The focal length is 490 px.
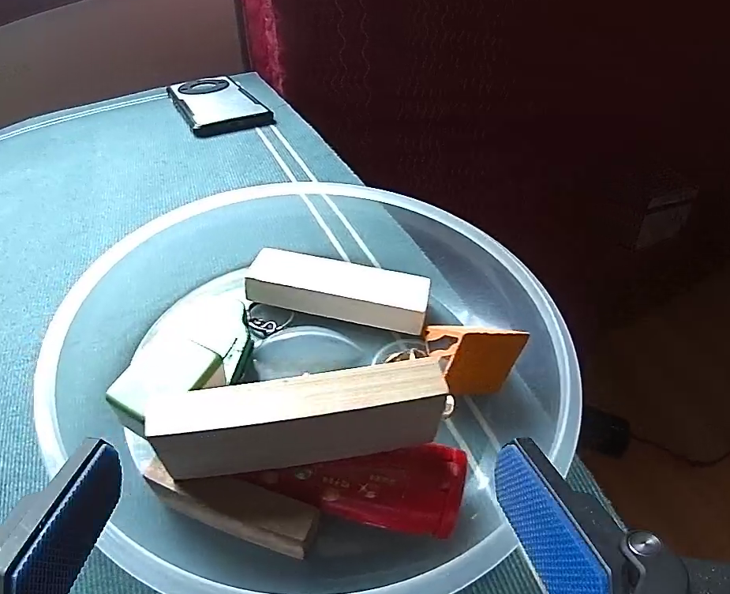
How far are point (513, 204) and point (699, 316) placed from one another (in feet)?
3.255

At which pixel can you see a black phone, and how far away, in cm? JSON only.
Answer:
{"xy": [222, 108], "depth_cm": 43.0}

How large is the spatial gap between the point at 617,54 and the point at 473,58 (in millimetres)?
310

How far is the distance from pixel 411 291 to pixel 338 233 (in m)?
0.078

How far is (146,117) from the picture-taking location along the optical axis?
0.439 m

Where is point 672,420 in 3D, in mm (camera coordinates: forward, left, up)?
(988, -758, -291)

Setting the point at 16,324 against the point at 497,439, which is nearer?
the point at 497,439

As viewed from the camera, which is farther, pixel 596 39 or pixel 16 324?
pixel 596 39

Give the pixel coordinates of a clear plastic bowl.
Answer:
[545, 317]

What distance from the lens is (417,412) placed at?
0.142 meters

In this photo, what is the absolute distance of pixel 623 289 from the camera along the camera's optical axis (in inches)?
41.95

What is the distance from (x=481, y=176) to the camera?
26.19 inches

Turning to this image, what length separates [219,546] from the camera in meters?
0.152

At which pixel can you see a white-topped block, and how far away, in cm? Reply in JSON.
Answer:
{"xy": [336, 290], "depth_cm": 23.1}

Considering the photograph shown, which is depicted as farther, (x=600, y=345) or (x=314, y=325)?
(x=600, y=345)

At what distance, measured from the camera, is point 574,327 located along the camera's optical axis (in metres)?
1.043

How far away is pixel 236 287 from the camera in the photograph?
0.832ft

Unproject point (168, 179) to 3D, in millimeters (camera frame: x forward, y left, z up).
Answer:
(339, 147, 90)

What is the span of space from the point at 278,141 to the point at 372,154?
200 mm

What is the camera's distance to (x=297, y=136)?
40.1cm
